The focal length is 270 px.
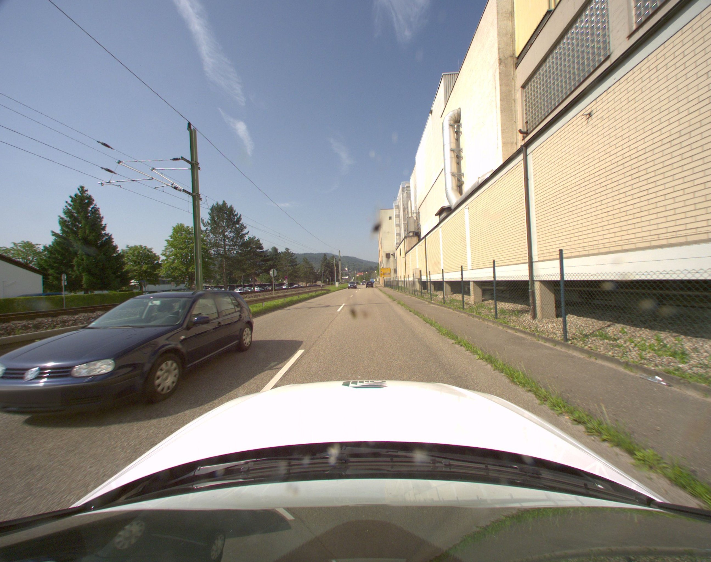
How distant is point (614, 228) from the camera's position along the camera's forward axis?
495cm

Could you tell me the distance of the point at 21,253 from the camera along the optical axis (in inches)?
1558

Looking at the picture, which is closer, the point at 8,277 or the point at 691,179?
the point at 691,179

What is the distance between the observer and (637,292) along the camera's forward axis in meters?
6.70

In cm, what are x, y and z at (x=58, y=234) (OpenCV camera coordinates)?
(-3335, -488, 2937)

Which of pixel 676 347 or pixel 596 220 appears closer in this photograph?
pixel 676 347

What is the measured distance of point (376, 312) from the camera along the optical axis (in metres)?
12.9

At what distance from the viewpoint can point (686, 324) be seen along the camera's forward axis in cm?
538

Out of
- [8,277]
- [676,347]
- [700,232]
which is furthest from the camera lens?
[8,277]

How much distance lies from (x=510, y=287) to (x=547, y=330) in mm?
6163

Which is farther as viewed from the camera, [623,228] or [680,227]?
[623,228]

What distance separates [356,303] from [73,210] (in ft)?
116

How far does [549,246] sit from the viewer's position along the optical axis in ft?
22.2

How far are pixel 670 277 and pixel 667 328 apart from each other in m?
2.09

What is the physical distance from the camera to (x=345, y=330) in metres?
8.35

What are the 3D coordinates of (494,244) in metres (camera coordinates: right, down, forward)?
(4.98, -1.27, 9.89)

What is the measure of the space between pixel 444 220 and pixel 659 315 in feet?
37.3

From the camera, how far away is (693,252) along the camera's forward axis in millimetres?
3719

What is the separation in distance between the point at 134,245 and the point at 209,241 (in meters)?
10.4

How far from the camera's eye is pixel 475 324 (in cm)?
830

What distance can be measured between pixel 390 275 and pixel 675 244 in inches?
2125

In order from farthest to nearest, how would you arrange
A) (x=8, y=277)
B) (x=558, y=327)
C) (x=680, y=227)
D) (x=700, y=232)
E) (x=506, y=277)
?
(x=8, y=277)
(x=506, y=277)
(x=558, y=327)
(x=680, y=227)
(x=700, y=232)

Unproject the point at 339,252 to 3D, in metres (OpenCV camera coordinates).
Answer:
(-5.86, -7.22, 73.60)
